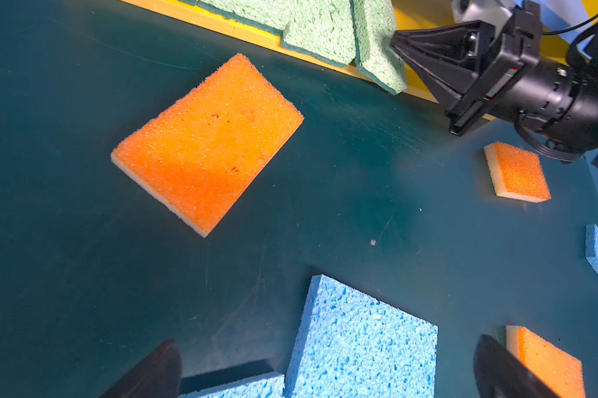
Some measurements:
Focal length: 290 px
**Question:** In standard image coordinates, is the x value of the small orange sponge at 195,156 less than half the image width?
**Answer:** Yes.

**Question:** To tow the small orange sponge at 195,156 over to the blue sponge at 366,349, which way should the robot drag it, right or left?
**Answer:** Right.

